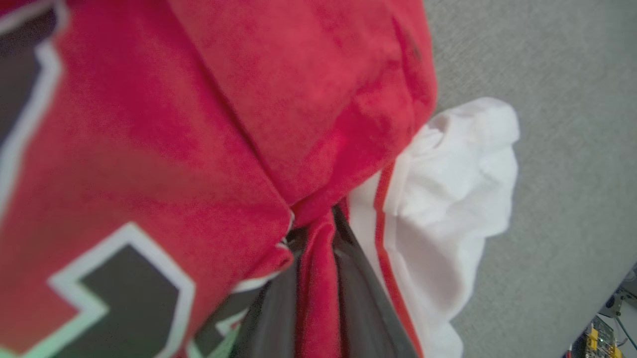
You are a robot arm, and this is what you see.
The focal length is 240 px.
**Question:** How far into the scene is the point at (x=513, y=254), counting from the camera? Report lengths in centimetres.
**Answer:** 13.0 cm

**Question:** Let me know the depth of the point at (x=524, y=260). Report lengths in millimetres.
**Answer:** 132 mm

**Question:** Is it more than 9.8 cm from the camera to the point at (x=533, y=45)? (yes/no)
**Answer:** Yes

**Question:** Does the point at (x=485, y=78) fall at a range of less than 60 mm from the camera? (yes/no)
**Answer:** No

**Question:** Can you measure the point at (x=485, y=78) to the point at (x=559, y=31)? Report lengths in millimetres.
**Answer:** 62 mm

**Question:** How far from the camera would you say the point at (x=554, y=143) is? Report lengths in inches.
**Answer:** 5.2 in

